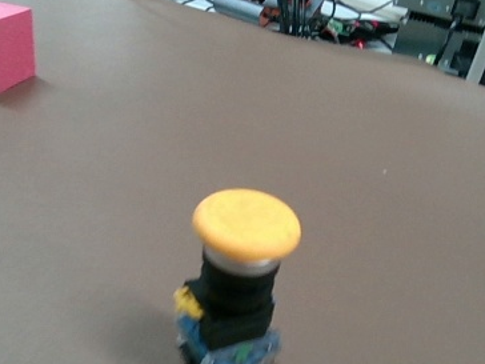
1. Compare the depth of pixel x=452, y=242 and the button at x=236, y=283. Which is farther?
Pixel x=452, y=242
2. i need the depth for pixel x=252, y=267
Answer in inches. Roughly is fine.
7 in
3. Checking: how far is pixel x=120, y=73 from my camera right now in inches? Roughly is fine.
20 in
